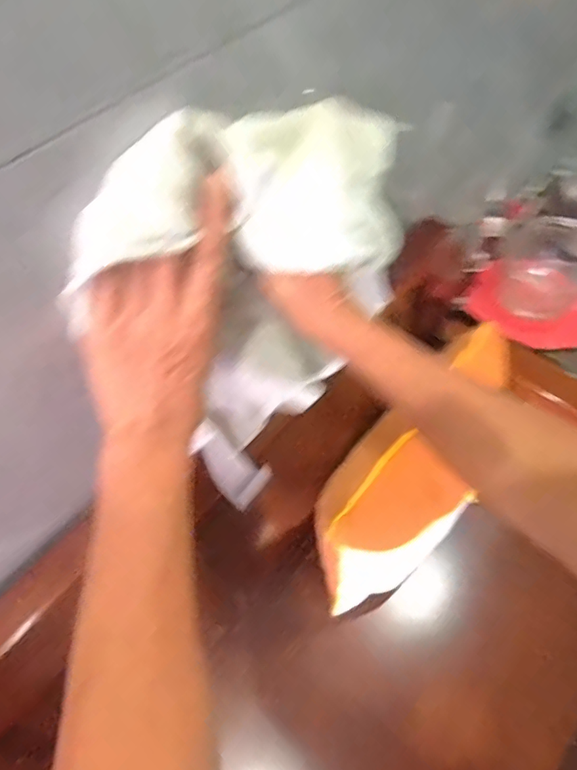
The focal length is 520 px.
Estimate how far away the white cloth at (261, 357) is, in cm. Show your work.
Endpoints: (406, 126), (192, 444)
Actual size ≈ 29.7 cm
Size in pixels = sqrt((406 - 192)^2 + (444 - 126)^2) = 383 px
Depth = focal length * actual size / size in pixels = 520 * 29.7 / 383 = 40.3 cm
